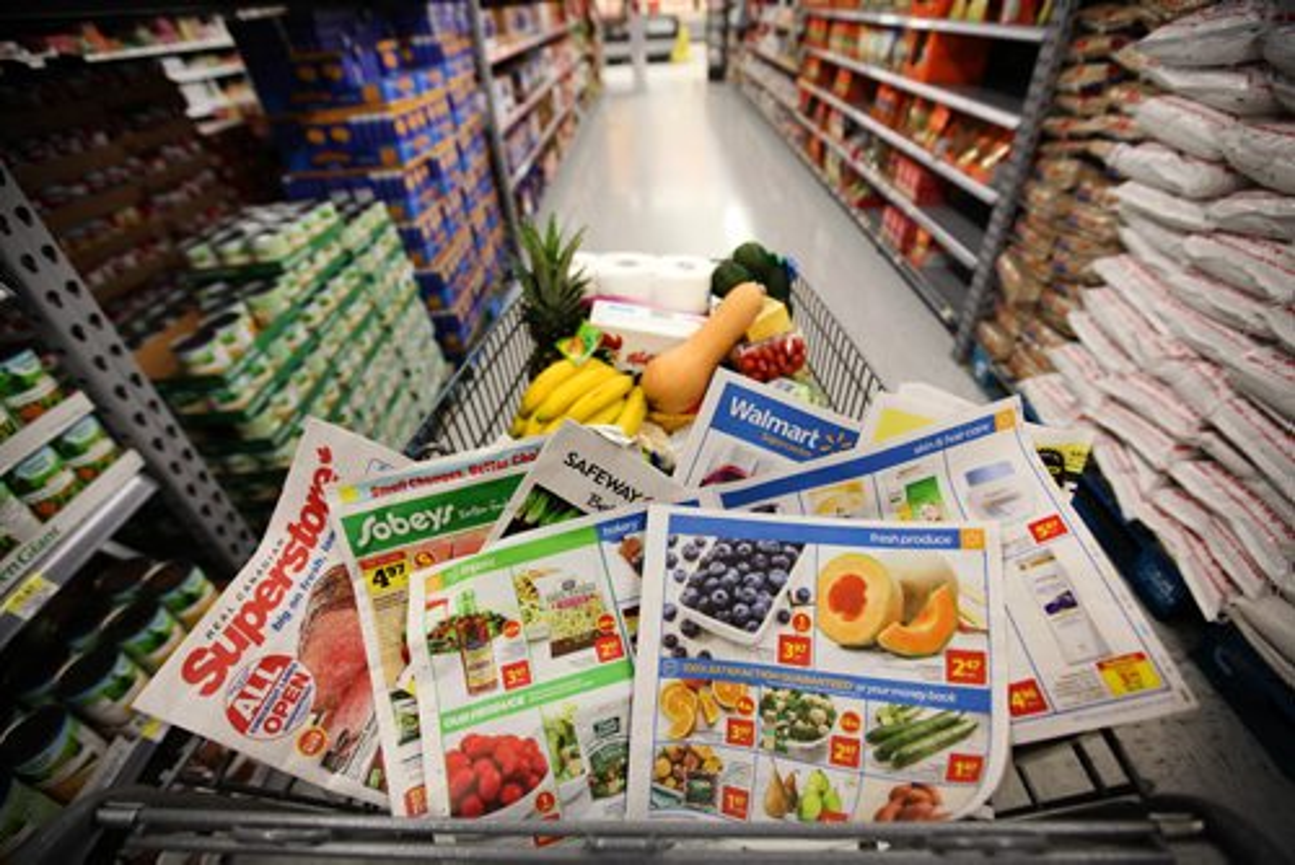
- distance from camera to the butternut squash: 42.8 in
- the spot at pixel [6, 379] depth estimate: 38.7 in
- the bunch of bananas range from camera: 42.6 in
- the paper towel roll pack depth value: 51.6 in
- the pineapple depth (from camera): 49.7 in
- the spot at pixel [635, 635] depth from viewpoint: 29.8 in
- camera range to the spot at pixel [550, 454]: 30.6 in
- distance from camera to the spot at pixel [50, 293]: 38.7 in
